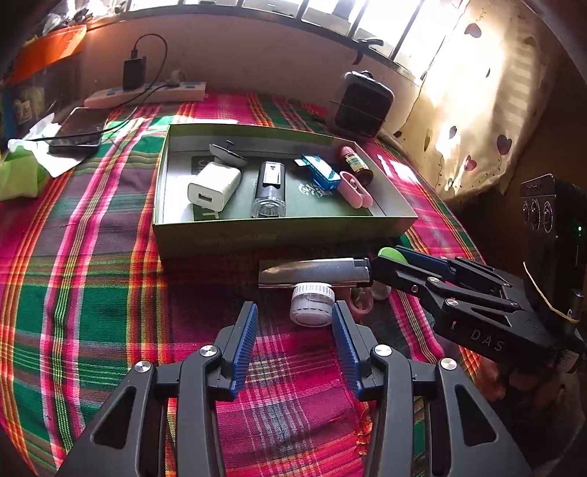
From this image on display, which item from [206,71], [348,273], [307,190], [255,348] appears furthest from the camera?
[206,71]

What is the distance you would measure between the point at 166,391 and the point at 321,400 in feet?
0.301

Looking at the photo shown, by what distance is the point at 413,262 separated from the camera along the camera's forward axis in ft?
0.553

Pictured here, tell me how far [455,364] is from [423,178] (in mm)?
481

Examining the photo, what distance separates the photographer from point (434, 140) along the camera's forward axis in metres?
0.499

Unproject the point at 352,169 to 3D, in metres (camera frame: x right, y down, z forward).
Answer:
(0.072, -0.097, 0.256)

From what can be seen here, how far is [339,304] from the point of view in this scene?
11.2 centimetres

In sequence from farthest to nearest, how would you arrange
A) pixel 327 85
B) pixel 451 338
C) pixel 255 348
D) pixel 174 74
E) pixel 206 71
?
pixel 327 85
pixel 206 71
pixel 174 74
pixel 255 348
pixel 451 338

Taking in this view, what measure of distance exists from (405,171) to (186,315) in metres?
0.463

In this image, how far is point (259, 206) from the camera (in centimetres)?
17.4

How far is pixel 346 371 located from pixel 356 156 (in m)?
0.255

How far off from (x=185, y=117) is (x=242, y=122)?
9.1cm

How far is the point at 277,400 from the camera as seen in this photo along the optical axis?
0.356 feet

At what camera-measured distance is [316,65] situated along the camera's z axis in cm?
42.0

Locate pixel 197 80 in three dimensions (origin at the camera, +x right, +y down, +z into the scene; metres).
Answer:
(-0.224, -0.394, 0.382)

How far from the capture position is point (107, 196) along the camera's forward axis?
15.0 cm

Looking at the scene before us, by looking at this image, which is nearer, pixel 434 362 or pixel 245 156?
pixel 434 362

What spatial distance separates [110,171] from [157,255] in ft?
0.424

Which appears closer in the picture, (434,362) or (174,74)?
(434,362)

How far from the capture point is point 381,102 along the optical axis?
1.128 ft

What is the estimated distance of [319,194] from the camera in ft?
0.781

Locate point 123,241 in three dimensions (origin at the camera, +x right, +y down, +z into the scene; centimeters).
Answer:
(-12.6, -0.6, 13.3)

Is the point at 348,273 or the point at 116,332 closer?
the point at 116,332
